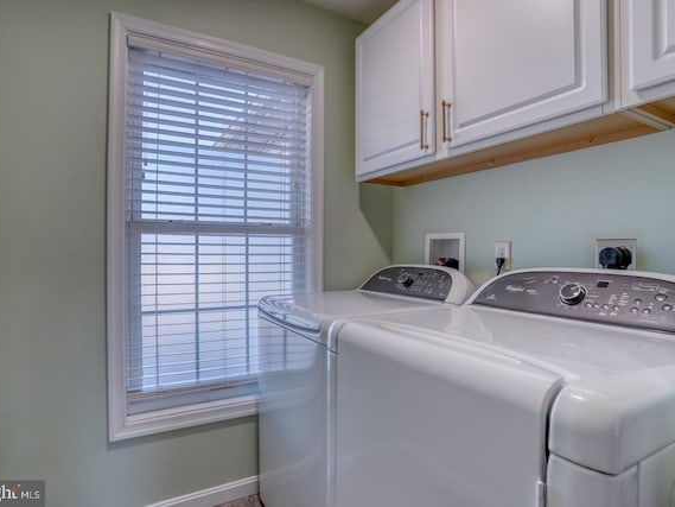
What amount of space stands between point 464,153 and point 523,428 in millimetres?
1045

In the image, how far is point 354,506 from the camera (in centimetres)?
96

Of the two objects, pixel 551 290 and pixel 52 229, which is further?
pixel 52 229

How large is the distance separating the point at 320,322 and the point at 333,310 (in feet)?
0.47

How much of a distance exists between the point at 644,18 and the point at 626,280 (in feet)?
2.09

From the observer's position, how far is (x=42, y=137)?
1.41 m

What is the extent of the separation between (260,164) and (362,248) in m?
0.71

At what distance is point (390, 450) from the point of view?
2.68ft

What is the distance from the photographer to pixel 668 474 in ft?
1.75

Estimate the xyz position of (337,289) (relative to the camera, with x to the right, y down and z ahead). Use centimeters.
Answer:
(0, 19, 203)

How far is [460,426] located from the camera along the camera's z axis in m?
0.65

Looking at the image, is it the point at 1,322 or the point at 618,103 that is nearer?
the point at 618,103

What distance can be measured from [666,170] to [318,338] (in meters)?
1.14

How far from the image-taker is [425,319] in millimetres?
1062

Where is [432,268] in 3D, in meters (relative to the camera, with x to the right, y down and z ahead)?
(0.42, 0.07, 1.67)

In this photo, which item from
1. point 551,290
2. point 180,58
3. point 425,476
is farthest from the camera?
point 180,58

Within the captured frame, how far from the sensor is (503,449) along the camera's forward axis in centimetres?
58

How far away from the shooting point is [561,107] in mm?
1049

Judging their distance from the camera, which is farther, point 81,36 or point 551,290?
point 81,36

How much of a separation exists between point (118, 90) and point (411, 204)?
145cm

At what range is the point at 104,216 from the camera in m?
1.51

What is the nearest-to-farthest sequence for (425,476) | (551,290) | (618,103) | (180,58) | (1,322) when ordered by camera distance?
(425,476) < (618,103) < (551,290) < (1,322) < (180,58)

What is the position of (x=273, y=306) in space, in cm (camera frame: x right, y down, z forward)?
(-25, 21, 150)
